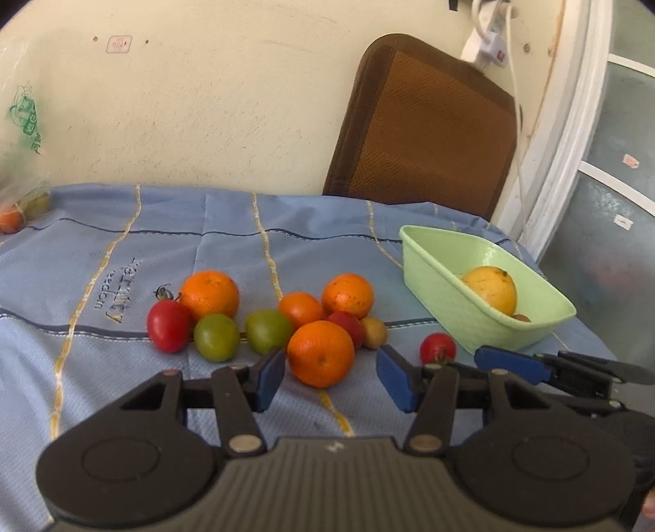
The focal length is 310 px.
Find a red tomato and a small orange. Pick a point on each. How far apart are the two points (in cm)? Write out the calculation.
Red tomato: at (169, 324), depth ≈ 15.0 cm
Small orange: at (319, 350), depth ≈ 15.9 cm
Gap in the image plane ≈ 8.4 cm
Depth gap = 15.9 - 15.0 = 0.9 cm
Distance = sqrt(gap in the image plane^2 + depth gap^2) = sqrt(8.4^2 + 0.9^2) = 8.4 cm
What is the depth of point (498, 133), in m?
0.453
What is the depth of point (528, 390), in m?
0.075
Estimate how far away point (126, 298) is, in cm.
18.1
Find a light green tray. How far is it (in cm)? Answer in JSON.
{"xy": [471, 325], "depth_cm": 22.3}
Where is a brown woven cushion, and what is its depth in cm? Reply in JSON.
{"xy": [428, 130], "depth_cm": 40.9}
